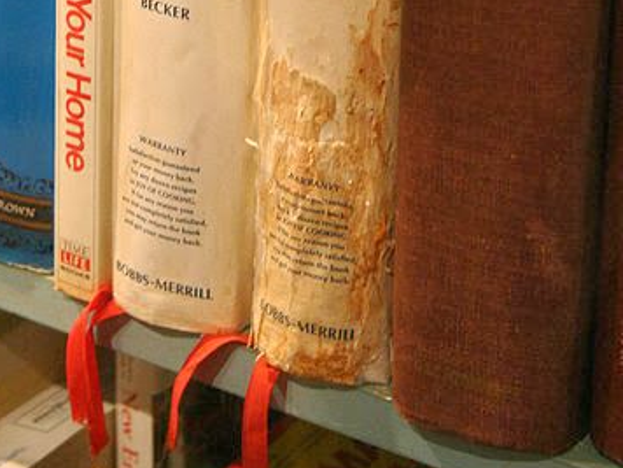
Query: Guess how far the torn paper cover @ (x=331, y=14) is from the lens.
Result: 78.1 cm
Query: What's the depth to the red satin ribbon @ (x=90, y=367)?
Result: 87.5 cm
